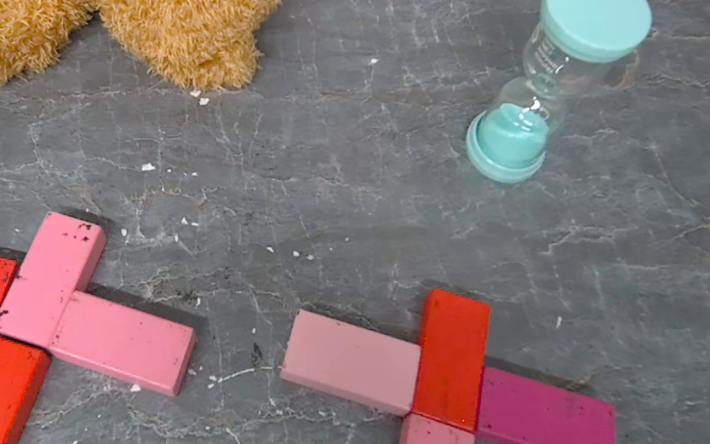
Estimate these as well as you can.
Camera-to-surface at x=151, y=105 range?
About 319 mm

Could you check if the surface at x=666, y=101 is closer to the camera than 230 mm?
No

the depth at the surface at x=565, y=83?
About 283 mm

How much farther away does the surface at x=417, y=64 sit than the surface at x=680, y=329?
About 51 mm

What's the distance from my viewpoint to the surface at x=115, y=18?
About 299 mm

I need the actual distance from the surface at x=666, y=101 to the surface at x=565, y=83, not the on-screen one.
About 135 mm

